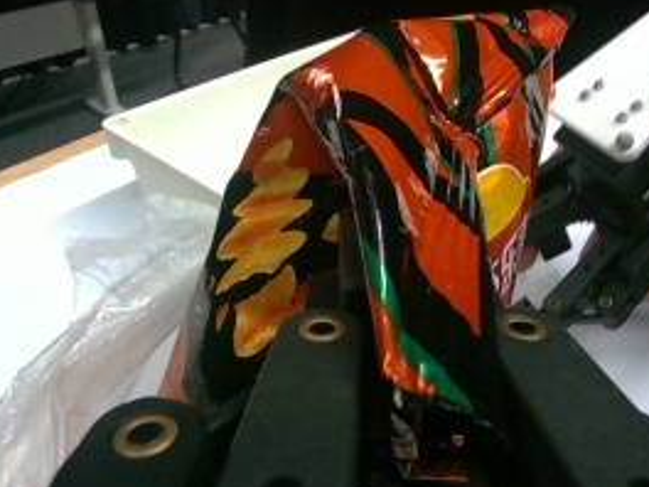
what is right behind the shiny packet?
there's a pale, off-white plastic tray or bin behind it.
quick check: point x=87, y=92 or the chip bag at x=399, y=178 closer to cam? Answer in a sentence.
When point x=87, y=92 and the chip bag at x=399, y=178 are compared by distance to the camera, the closer is the chip bag at x=399, y=178.
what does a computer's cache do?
it keeps often-used data close at hand so it can be fetched faster.
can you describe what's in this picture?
a shiny orange and black snack bag is held up by dark gripper fingers over a white table, with clear plastic and a pale bin nearby.
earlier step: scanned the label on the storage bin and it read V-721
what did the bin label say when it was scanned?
it said V-721
Is point x=254, y=306 at less than 20 cm from the camera? Answer yes or no.
yes
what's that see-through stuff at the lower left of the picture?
it looks like a crumpled clear plastic bag or sheet.
